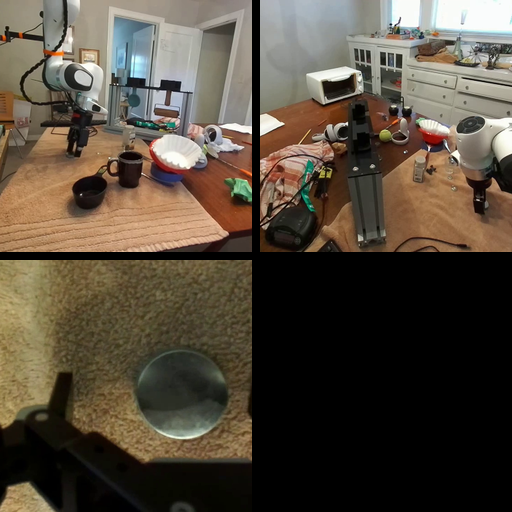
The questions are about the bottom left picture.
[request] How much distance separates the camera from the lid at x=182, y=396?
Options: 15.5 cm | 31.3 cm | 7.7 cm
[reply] 15.5 cm
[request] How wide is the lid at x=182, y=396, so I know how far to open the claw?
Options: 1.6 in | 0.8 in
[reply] 1.6 in
